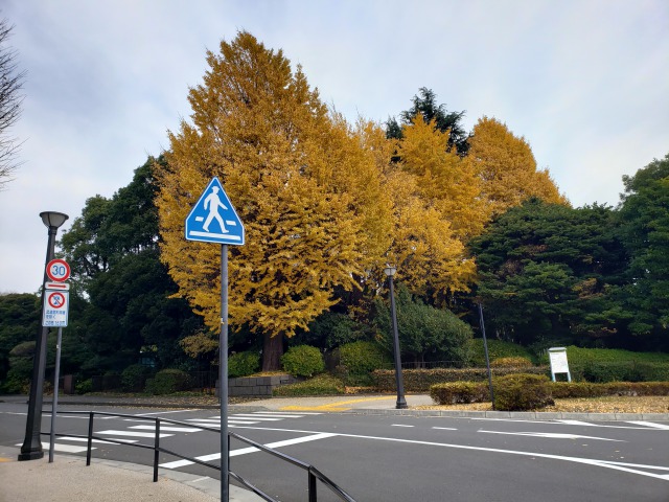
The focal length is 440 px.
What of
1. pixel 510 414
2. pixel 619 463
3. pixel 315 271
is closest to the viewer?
pixel 619 463

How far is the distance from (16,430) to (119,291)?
1604 cm

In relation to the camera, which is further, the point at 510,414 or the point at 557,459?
the point at 510,414

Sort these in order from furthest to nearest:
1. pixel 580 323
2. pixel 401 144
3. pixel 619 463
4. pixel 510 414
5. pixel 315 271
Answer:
pixel 401 144 > pixel 580 323 > pixel 315 271 > pixel 510 414 > pixel 619 463

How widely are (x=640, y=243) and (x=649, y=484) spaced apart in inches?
913

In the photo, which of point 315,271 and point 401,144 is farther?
point 401,144

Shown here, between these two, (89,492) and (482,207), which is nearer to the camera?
(89,492)

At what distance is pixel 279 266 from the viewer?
1800cm

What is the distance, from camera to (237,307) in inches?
697

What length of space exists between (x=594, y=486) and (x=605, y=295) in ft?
71.7

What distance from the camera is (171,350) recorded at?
85.3 ft

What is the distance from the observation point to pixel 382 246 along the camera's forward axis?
20984 millimetres

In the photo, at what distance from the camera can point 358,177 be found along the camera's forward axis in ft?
67.7

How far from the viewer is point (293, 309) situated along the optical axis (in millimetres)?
18406

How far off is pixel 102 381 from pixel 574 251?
101 ft

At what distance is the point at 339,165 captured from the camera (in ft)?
66.5

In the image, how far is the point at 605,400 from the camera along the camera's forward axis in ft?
44.8

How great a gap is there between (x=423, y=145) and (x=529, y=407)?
66.1 feet

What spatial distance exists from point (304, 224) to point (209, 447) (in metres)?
10.9

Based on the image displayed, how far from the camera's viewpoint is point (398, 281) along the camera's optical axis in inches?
933

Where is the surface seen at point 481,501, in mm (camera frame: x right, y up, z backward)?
(1573, -2681, -4680)

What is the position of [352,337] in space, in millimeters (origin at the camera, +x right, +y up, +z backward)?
(930, -4385, -22219)

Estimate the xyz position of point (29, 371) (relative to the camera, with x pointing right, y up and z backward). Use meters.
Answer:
(-23.10, -9.15, -33.12)
